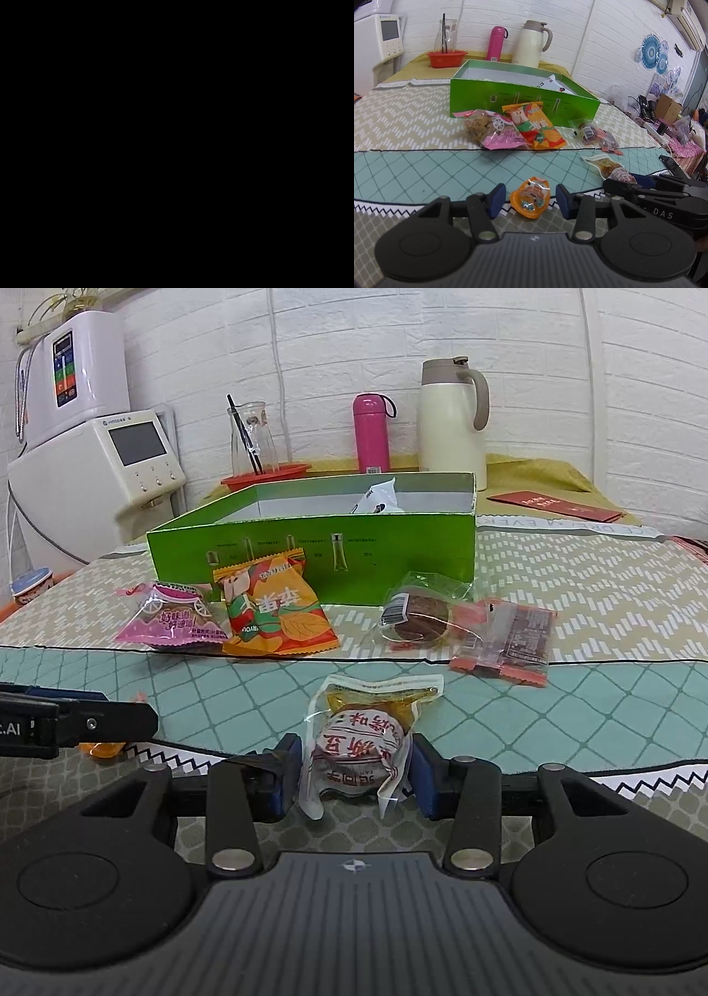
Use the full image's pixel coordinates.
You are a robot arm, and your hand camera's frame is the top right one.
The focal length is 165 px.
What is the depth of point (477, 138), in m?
0.21
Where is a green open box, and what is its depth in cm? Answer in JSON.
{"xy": [522, 97], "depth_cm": 26.3}
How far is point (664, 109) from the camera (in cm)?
117.5
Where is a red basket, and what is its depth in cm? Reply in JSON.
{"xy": [447, 58], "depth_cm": 50.2}
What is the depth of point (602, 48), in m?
0.84
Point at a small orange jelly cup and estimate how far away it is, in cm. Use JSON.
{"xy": [531, 198], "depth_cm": 15.2}
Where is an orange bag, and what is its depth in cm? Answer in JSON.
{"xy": [535, 127], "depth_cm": 24.4}
